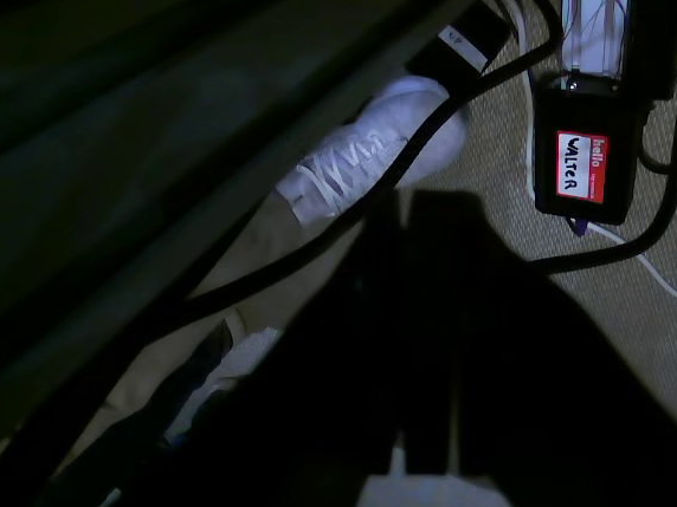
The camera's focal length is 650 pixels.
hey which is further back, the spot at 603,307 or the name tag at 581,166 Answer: The spot at 603,307.
